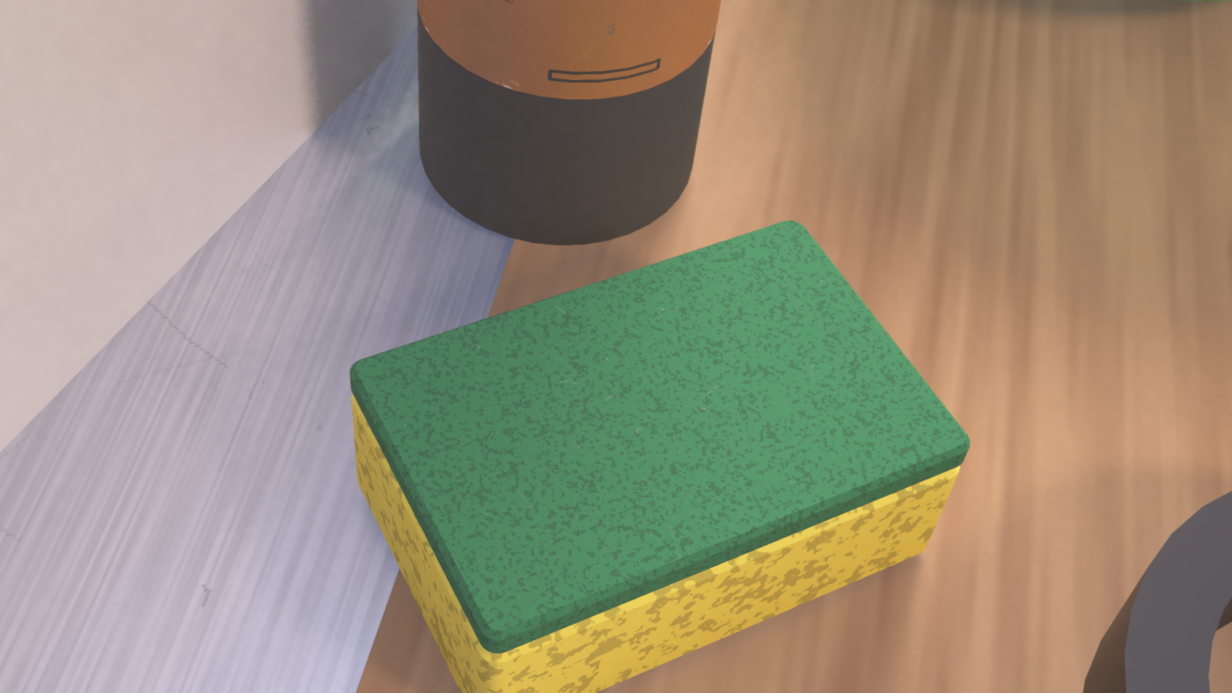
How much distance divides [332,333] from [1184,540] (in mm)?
161

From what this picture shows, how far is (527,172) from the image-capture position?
0.31 meters

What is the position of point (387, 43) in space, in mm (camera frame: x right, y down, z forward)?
(-52, -69, 362)

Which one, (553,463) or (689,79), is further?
(689,79)

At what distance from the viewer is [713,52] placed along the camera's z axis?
0.37 m

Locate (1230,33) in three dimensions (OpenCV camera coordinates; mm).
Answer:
(152, -77, 394)

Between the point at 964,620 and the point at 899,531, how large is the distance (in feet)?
0.07

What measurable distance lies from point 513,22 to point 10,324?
0.336ft

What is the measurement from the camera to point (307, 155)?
34.2 cm

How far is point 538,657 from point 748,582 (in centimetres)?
3.8

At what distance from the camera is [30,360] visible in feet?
0.93

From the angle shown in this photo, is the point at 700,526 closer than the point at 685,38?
Yes

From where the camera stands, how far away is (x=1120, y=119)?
36.9 centimetres

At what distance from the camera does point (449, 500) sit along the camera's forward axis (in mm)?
246

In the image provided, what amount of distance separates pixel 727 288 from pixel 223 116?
106 mm

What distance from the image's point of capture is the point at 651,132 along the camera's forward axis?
1.024ft

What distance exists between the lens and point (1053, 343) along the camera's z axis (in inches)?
12.71

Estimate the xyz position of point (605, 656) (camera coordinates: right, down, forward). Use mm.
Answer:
(-2, 49, 253)

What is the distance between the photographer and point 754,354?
0.27m

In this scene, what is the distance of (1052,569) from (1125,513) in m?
0.02
